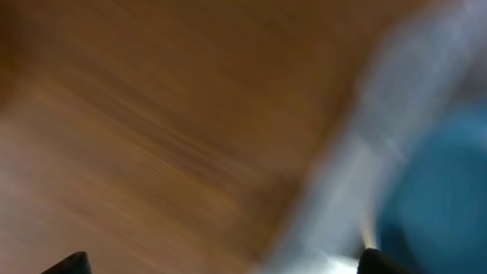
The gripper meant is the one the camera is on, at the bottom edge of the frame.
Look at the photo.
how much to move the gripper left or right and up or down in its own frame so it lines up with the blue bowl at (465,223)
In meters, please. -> Right 0.24 meters and down 0.14 meters
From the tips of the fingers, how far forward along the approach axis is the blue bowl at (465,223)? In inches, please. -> 8 inches
